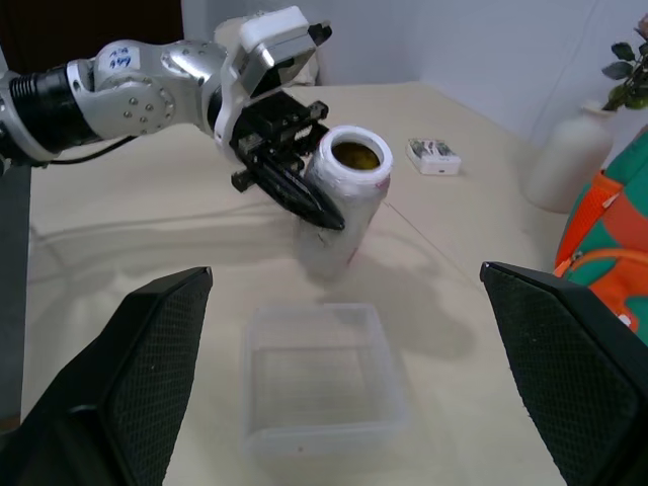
1. Camera-to-spot at (234, 465) range in cm?
25.4
2. From the camera, how far is the spot at (496, 292) in cm?
9.7
3. what is distance between the spot at (139, 388) and the spot at (496, 292)
Report lengths in cm.
8.0
4. From this vantage point, how far off is the spot at (352, 227) in cm?
30.1
5. Checking: how far is the spot at (618, 265) from my camera right now in cm?
35.8
6. distance from camera to the spot at (120, 340) in cm?
6.5
7. From where this photo was taken, how far away is the spot at (139, 388) in cm?
6.3
